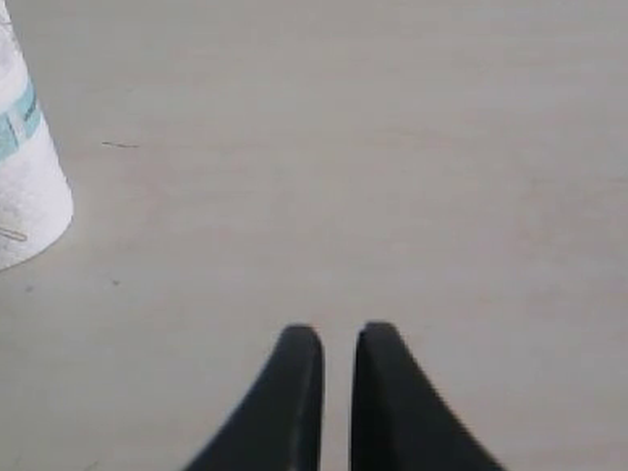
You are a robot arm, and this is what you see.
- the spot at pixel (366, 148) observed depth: 457 mm
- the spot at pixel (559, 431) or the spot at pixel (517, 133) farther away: the spot at pixel (517, 133)
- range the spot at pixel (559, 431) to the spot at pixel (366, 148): 206 mm
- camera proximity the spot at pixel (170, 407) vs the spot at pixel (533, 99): the spot at pixel (170, 407)
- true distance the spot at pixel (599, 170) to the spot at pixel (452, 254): 108 mm
